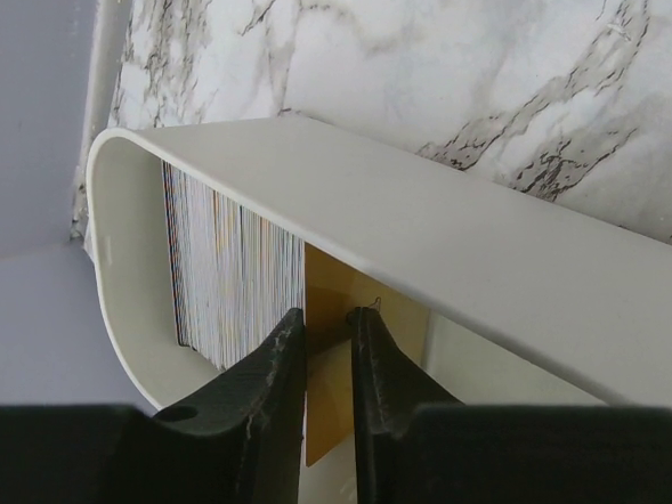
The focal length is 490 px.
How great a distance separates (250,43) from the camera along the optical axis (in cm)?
21.4

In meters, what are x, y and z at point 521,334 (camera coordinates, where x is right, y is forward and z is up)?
(0.030, 0.077, -0.013)

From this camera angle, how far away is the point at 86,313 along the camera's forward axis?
16.68 inches

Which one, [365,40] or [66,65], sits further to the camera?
[66,65]

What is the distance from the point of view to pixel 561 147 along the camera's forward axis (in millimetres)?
141

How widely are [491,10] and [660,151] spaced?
0.204 feet

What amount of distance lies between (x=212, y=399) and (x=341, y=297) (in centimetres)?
5.9

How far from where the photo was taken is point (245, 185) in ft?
0.395

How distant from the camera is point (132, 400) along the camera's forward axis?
399 millimetres

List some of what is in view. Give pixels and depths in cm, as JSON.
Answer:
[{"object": "white tray", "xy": [509, 252], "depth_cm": 10.5}]

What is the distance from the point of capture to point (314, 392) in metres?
0.135

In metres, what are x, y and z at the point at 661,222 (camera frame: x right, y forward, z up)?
(0.088, 0.129, 0.008)

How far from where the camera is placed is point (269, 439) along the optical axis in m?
0.067

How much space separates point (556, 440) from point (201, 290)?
0.172 m

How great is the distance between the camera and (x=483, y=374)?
6.67 inches

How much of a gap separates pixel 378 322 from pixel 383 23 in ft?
0.343

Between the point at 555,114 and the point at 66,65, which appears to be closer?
the point at 555,114

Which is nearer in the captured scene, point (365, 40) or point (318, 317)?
point (318, 317)
